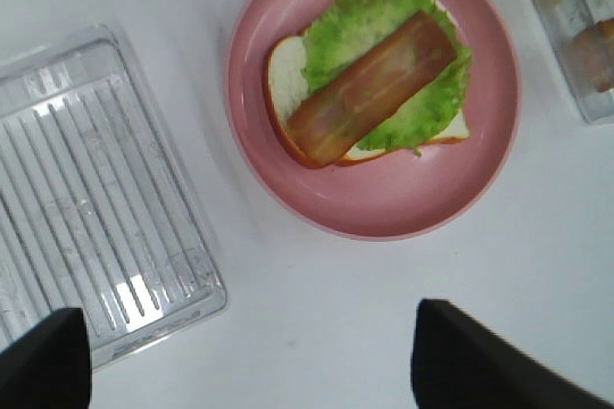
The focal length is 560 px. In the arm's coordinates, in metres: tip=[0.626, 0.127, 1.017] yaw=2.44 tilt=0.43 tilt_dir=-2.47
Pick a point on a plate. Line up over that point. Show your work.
Plate: pixel (400, 194)
Going straight down, the gripper lands at: (203, 262)
Offset right in the picture ≈ 0.143 m
Offset up in the picture ≈ 0.052 m
Picture right, in the arm's axes = (cos(yaw), sin(yaw)) = (cos(2.44), sin(2.44)) = (-0.764, 0.645)
Picture up, in the arm's axes = (-sin(yaw), cos(yaw)) = (-0.645, -0.764)
Move = offset right · picture right + offset up · picture up = 0.143 · (-0.764, 0.645) + 0.052 · (-0.645, -0.764) = (-0.143, 0.053) m
Target = tip + move = (0.626, 0.127) + (-0.143, 0.053) = (0.483, 0.180) m
Distance to move = √((-0.143)² + 0.053²) = 0.153 m
Lined up to begin with (within 0.02 m)? 0.153 ≥ 0.02, so no
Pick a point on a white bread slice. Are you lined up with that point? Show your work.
White bread slice: pixel (287, 86)
Going straight down, the gripper lands at: (203, 262)
Offset right in the picture ≈ 0.055 m
Offset up in the picture ≈ 0.124 m
Picture right, in the arm's axes = (cos(yaw), sin(yaw)) = (cos(2.44), sin(2.44)) = (-0.764, 0.645)
Picture up, in the arm's axes = (-sin(yaw), cos(yaw)) = (-0.645, -0.764)
Move = offset right · picture right + offset up · picture up = 0.055 · (-0.764, 0.645) + 0.124 · (-0.645, -0.764) = (-0.122, -0.059) m
Target = tip + move = (0.626, 0.127) + (-0.122, -0.059) = (0.504, 0.068) m
Distance to move = √((-0.122)² + (-0.059)²) = 0.136 m
Lined up (within 0.02 m)? 0.136 ≥ 0.02, so no
